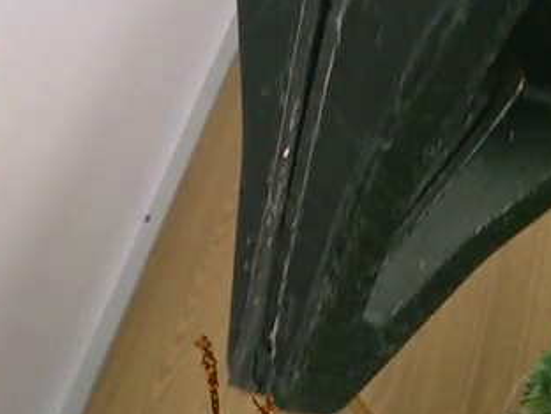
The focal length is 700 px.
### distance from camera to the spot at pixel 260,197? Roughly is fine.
roughly 4 inches

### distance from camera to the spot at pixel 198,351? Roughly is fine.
roughly 21 inches

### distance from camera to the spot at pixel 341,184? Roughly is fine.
roughly 3 inches

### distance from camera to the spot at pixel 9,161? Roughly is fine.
roughly 20 inches

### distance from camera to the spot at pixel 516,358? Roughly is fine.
roughly 17 inches

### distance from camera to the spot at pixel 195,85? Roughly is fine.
roughly 28 inches

